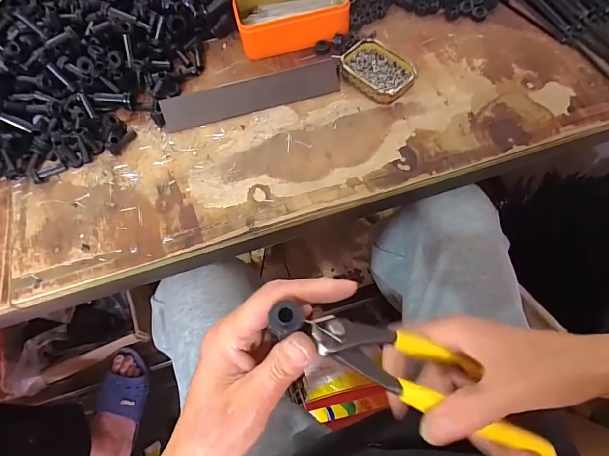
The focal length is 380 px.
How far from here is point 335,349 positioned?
0.207 m

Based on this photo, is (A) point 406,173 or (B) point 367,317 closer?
(A) point 406,173

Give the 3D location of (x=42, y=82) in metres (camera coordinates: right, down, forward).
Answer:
(-0.315, -0.175, 0.463)

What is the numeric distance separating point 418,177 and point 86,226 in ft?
1.219

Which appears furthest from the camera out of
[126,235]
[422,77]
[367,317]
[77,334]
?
[367,317]

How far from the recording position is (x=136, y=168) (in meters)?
0.455

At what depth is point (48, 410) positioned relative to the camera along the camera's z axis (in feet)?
2.295

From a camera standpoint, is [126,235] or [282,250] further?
[282,250]

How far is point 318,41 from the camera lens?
49.9 cm

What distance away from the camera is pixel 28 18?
462 mm

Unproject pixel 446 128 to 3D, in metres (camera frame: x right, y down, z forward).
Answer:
(0.164, -0.116, 0.446)

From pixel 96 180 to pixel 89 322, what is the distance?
0.628 metres

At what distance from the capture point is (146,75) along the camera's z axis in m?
0.483

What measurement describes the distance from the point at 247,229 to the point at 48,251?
0.711ft

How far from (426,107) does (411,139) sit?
0.051m

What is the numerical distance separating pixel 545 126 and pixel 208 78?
41.1 cm

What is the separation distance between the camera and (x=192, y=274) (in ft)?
1.449

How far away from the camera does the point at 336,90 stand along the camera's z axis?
47.9 centimetres

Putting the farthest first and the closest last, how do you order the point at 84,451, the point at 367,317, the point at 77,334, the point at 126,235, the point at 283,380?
1. the point at 367,317
2. the point at 77,334
3. the point at 84,451
4. the point at 126,235
5. the point at 283,380

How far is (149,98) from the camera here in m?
0.493

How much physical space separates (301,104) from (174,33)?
19.7 cm

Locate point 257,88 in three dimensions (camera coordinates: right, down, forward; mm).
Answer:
(-58, -171, 473)

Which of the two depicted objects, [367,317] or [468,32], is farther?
[367,317]
